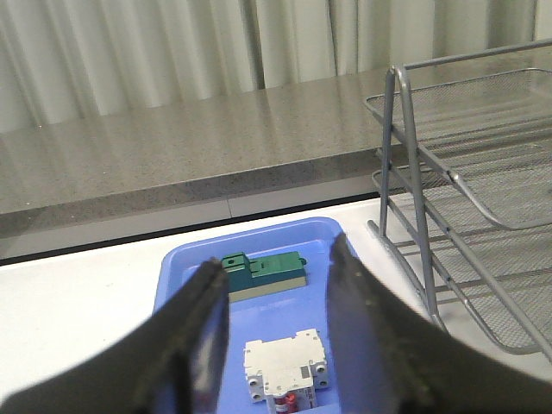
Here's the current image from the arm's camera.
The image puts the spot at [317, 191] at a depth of 0.734m.
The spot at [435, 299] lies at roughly 0.456m from the camera.
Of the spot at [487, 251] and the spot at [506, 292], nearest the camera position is the spot at [506, 292].
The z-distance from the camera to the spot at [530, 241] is 0.546m.
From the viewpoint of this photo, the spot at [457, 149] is 0.494m away.
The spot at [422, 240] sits 0.444m from the camera.
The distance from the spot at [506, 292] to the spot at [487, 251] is 0.249m.
